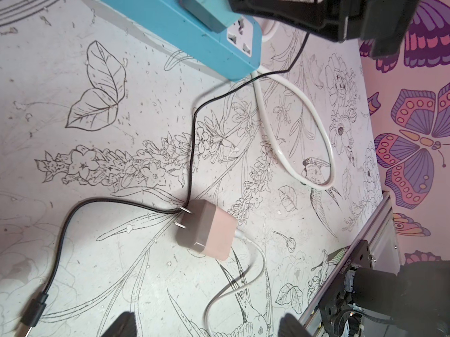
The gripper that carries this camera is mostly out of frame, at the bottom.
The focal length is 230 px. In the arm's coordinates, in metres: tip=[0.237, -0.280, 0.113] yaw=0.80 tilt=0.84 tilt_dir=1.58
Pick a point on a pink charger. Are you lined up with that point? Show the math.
Pink charger: at (206, 230)
Going straight down, the gripper lands at: (126, 277)
Offset right in the picture ≈ 0.056 m
Offset up in the picture ≈ 0.033 m
Picture right, in the arm's axes = (cos(yaw), sin(yaw)) = (cos(0.80), sin(0.80)) = (0.697, 0.717)
Picture up, in the arm's axes = (-sin(yaw), cos(yaw)) = (-0.717, 0.697)
Move = offset right × picture right + offset up × picture up = 0.056 × (0.697, 0.717) + 0.033 × (-0.717, 0.697) = (0.015, 0.063) m
New position = tip + move = (0.237, -0.280) + (0.015, 0.063) = (0.252, -0.217) m
Length of the move = √(0.015² + 0.063²) = 0.065 m
Lined up (within 0.02 m)? 0.065 ≥ 0.02, so no
